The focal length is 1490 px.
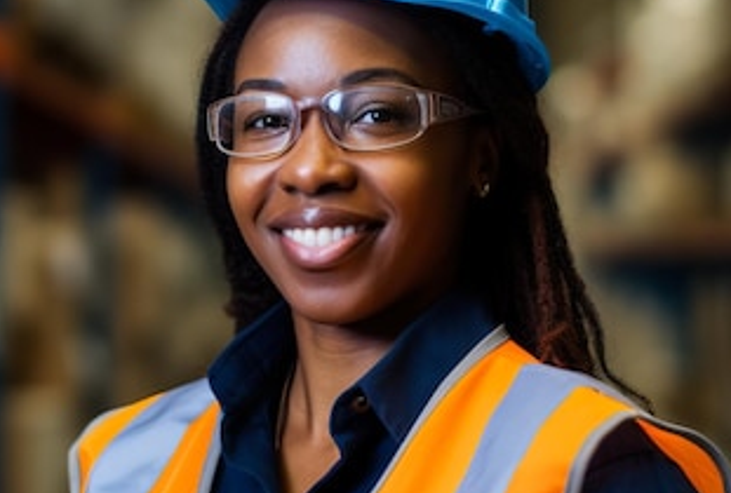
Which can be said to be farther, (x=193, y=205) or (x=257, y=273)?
(x=193, y=205)

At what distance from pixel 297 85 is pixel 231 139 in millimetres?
148

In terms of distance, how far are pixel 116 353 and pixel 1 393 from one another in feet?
6.40

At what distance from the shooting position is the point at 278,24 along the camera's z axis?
161cm

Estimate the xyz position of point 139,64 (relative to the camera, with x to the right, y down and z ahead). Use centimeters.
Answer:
(-121, -97, 788)

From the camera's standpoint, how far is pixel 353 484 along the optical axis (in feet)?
4.99

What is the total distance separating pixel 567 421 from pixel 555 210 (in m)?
0.38

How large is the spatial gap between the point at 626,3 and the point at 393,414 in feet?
49.0

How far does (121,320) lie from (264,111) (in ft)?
20.2

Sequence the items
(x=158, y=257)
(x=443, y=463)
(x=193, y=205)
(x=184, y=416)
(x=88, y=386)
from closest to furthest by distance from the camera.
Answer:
(x=443, y=463) → (x=184, y=416) → (x=88, y=386) → (x=158, y=257) → (x=193, y=205)

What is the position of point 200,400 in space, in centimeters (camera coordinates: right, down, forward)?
(-20, 19, 179)

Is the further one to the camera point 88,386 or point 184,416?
point 88,386

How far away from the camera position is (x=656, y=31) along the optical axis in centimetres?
1221

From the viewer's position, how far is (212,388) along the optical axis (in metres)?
1.67

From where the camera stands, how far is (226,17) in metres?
1.78

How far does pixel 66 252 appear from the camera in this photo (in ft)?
21.1

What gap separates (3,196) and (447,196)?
417cm

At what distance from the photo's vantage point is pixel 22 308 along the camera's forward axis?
238 inches

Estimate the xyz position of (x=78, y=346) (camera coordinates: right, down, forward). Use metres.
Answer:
(-1.30, 0.46, 6.71)

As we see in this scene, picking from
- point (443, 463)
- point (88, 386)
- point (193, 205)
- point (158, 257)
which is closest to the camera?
point (443, 463)

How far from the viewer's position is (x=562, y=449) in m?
1.34

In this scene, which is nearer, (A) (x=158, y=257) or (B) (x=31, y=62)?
(B) (x=31, y=62)

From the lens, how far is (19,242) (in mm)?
5855
